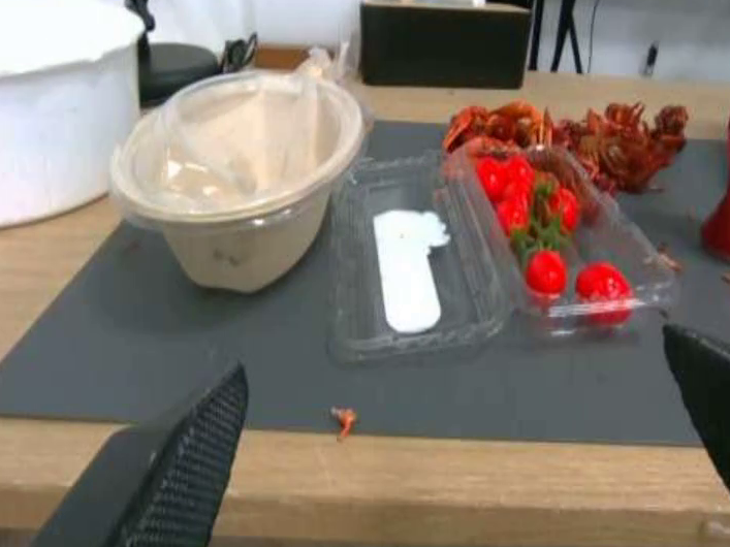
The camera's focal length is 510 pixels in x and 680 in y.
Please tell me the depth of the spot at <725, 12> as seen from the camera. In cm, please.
245.0 centimetres
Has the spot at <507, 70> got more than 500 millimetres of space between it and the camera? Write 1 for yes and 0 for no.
1
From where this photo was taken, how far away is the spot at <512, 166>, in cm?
41.8 centimetres
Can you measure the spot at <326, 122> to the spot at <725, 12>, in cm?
292.5 centimetres
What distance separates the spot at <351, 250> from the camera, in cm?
35.9 centimetres
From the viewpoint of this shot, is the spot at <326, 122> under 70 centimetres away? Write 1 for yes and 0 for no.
1
